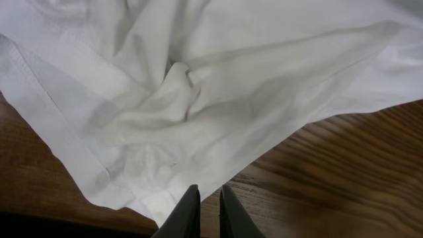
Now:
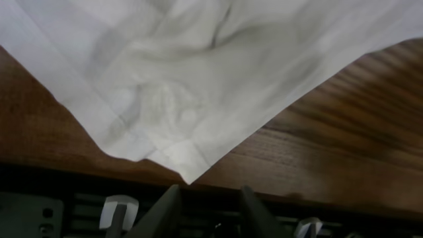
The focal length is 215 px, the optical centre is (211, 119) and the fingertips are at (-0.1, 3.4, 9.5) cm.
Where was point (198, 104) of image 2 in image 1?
[173, 162]
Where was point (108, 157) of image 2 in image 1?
[91, 206]
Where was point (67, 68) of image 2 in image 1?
[67, 128]
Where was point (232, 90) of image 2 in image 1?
[202, 152]
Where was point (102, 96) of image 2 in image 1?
[93, 151]
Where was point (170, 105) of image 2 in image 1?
[150, 161]
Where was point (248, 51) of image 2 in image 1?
[215, 121]
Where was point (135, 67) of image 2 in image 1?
[123, 132]
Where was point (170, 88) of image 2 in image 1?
[151, 148]
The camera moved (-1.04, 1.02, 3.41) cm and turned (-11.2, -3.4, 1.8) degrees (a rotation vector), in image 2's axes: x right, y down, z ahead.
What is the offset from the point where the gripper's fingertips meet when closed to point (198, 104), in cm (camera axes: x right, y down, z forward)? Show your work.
Match in image 1: (173, 162)
Lens distortion: small
Without the rotation = (173, 162) rotated by (11.2, 3.4, -1.8) degrees = (187, 120)
Parallax in y = 120 - 104 = 16 px
Pixels from centre = 120 - 119 = 1 px
Depth = (focal length * move down - pixels from centre * move ahead) / parallax = (215 * 1.02 - 1 * 3.41) / 16 = (219.3 - 3.41) / 16 = 215.89 / 16 = 13.5 cm
Right of the camera = (x - centre x) * depth / focal length = (198 - 211) * 13.5 / 215 = -0.8 cm
Down from the camera = (y - centre y) * depth / focal length = (104 - 119) * 13.5 / 215 = -0.9 cm
From the fingertips = (right, down, depth) - fingertips = (-0.8, -0.9, 13.5) - (-0.1, 3.4, 9.5) = (-0.7, -4.3, 4.0) cm
Between the fingers? no
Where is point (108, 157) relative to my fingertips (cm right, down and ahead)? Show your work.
Match in image 1: (91, 206)
Lens distortion: small
Without the rotation = (91, 206) rotated by (11.2, 3.4, -1.8) degrees = (115, 162)
Parallax in x = 115 - 108 = 7 px, too small to triangulate
Estimated depth: about 17.0 cm
Right of the camera = (x - centre x) * depth / focal length = (108 - 211) * 17.0 / 215 = -8.1 cm
Down from the camera = (y - centre y) * depth / focal length = (157 - 119) * 17.0 / 215 = 3.0 cm
From the fingertips = (right, down, depth) - fingertips = (-8.1, 3.0, 17.0) - (-0.1, 3.4, 9.5) = (-8.0, -0.4, 7.5) cm
Between the fingers? no
